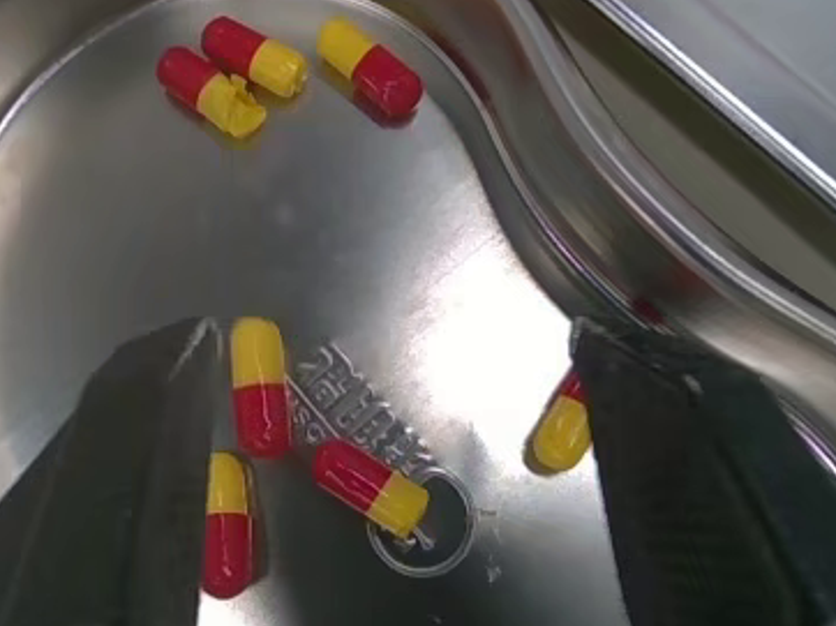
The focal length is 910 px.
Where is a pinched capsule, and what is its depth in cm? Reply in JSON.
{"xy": [241, 51], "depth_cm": 14.8}
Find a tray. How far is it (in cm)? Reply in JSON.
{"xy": [35, 213], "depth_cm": 15.1}
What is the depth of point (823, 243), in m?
0.13
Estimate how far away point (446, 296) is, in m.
0.14
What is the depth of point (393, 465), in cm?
13.6
